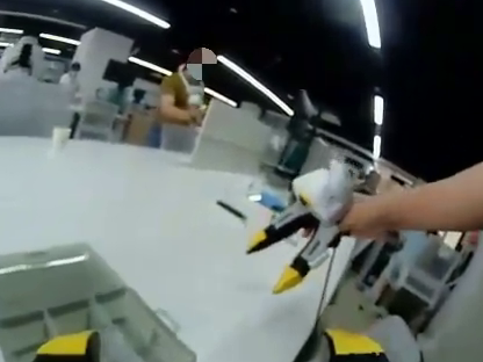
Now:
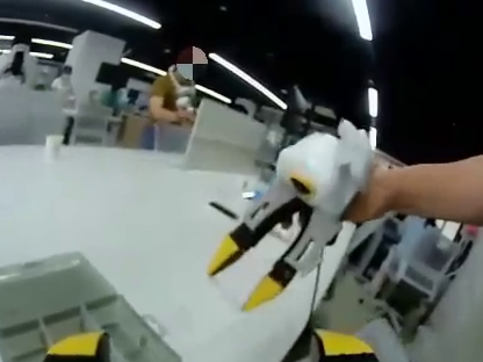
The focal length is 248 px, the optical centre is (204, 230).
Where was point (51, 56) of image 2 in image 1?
[58, 52]
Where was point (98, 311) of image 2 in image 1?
[107, 304]
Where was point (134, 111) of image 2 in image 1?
[139, 110]
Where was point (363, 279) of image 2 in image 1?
[364, 285]
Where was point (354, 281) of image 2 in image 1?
[355, 288]
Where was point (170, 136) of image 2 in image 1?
[176, 135]
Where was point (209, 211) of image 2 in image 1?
[217, 210]
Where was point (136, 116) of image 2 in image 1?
[142, 115]
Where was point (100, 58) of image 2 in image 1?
[108, 55]
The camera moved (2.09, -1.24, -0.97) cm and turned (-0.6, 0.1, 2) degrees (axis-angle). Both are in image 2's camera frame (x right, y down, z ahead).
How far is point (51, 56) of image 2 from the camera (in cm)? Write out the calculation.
In image 1: (58, 52)
Lens distortion: too large to triangulate
Depth ~ 311.7 cm
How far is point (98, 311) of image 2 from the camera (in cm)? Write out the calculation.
In image 1: (107, 304)
Lens distortion: too large to triangulate
Depth ~ 26.1 cm
